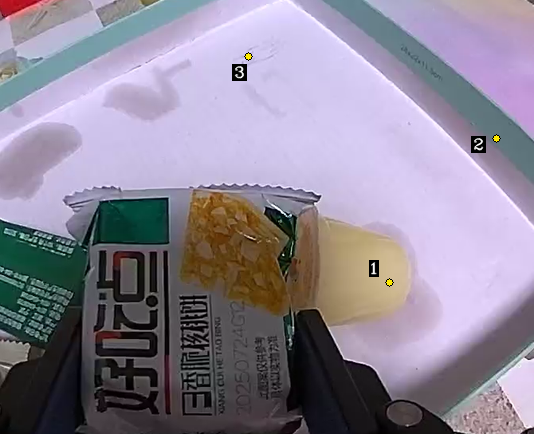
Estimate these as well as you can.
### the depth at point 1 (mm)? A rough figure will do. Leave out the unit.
146

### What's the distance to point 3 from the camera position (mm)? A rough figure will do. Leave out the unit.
246

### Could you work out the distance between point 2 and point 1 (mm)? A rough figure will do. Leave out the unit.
80

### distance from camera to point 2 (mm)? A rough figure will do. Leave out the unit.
178

